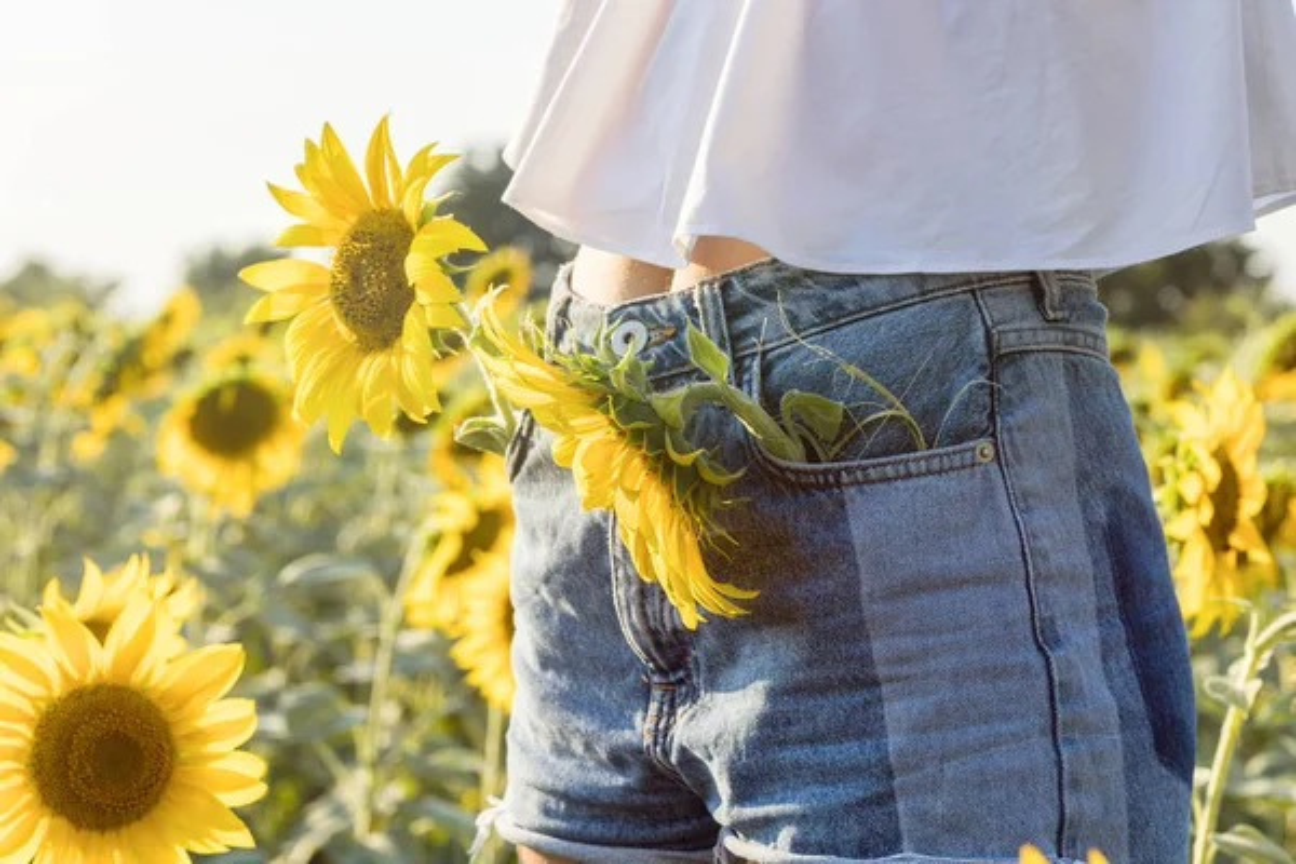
[request] How long do you think the blurred sunflower at (x=361, y=286) is?
[reply] 0.18 m
[request] Tell me: the sunflower at (x=621, y=463) or the blurred sunflower at (x=361, y=286), which is nearer the camera?
[reply] the sunflower
[request] What is the longest measurement of the sunflower at (x=621, y=463)?
[reply] 0.19 m
